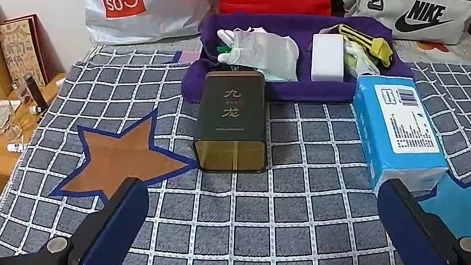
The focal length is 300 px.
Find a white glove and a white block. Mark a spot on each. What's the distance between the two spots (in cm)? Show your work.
White glove: pixel (263, 52), depth ≈ 47.3 cm
White block: pixel (328, 64), depth ≈ 45.7 cm
Difference in the image plane ≈ 10.2 cm
Depth difference = 47.3 − 45.7 = 1.6 cm
Distance = √(difference in the image plane² + depth difference²) = √(10.2² + 1.6²) = 10.3 cm
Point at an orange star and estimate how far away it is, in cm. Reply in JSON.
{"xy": [118, 158], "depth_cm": 36.1}
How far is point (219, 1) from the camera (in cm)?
58.3
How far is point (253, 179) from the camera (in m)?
0.35
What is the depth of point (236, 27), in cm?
57.6
